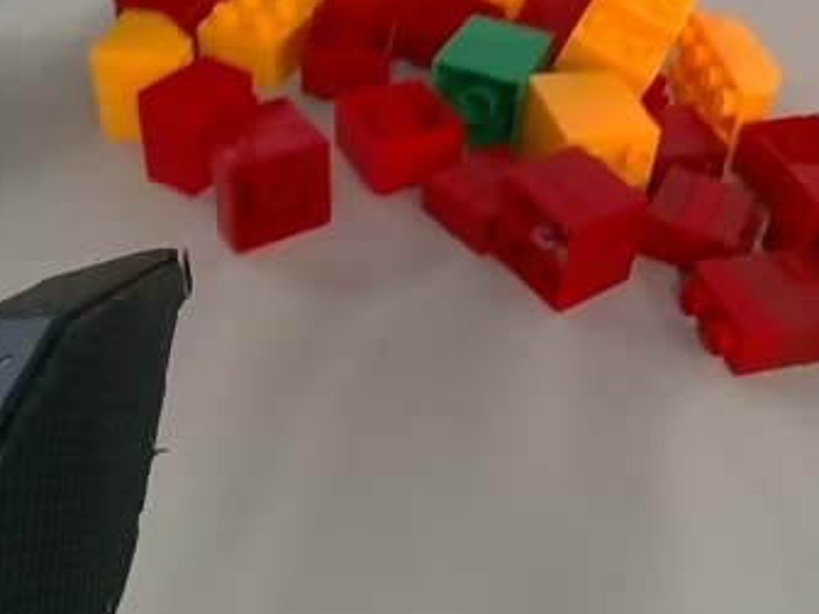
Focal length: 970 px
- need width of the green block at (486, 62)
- Measured across, the green block at (486, 62) comes to 2.9 centimetres.
